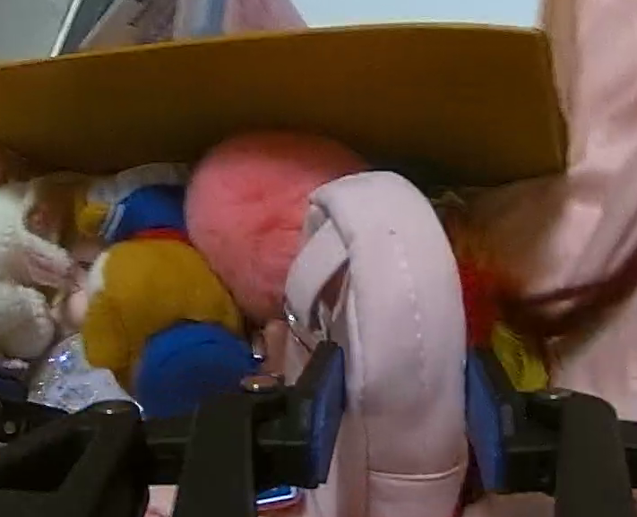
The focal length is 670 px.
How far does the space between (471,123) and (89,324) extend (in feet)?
0.50

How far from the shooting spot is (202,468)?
0.08 m

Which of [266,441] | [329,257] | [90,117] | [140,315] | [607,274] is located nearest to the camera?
[266,441]

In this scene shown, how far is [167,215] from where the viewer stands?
0.27m

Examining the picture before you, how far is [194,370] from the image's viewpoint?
220mm

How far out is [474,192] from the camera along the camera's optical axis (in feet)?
0.89

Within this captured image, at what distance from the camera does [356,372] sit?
136mm

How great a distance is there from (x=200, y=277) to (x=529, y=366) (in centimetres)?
11.7

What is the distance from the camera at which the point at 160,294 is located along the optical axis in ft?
0.76

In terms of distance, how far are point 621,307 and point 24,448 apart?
164 millimetres

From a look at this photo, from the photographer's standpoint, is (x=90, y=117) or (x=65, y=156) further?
(x=65, y=156)

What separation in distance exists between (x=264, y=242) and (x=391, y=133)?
6.3 cm

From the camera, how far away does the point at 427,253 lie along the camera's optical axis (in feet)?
0.47

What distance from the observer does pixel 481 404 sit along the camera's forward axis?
0.11 metres

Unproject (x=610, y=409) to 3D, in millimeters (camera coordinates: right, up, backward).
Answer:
(42, -23, -89)

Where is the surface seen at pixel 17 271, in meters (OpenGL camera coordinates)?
(-0.139, -0.008, -0.287)

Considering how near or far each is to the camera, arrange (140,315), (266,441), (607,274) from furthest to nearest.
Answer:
(140,315) → (607,274) → (266,441)

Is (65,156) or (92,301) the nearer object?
(92,301)

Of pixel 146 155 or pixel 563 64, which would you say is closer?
pixel 563 64

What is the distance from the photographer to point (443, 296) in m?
0.14

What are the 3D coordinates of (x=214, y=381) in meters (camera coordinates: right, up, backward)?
(-0.035, -0.041, -0.221)

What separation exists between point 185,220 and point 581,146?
0.523 ft

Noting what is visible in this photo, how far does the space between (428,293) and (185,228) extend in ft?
0.48
